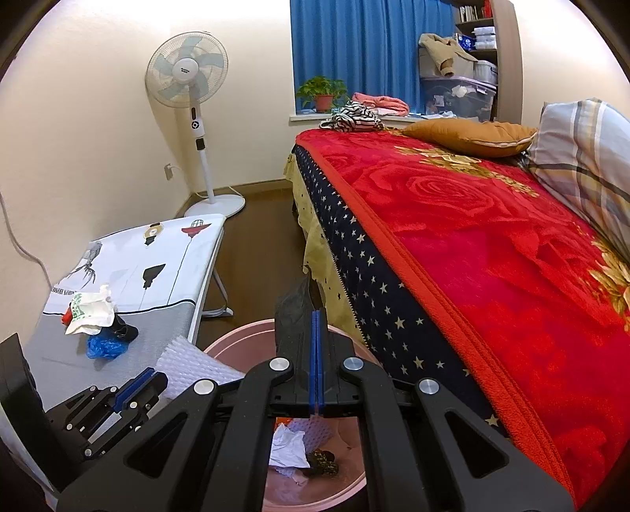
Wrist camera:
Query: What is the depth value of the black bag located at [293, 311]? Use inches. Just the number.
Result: 4.6
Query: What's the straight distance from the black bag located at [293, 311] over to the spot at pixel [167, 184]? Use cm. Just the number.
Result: 138.4
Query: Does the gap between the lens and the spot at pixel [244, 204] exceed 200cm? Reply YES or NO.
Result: NO
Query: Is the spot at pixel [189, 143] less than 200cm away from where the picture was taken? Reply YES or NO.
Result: YES
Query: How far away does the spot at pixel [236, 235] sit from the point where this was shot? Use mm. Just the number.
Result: 1188
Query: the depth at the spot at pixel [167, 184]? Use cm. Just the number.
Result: 113.7
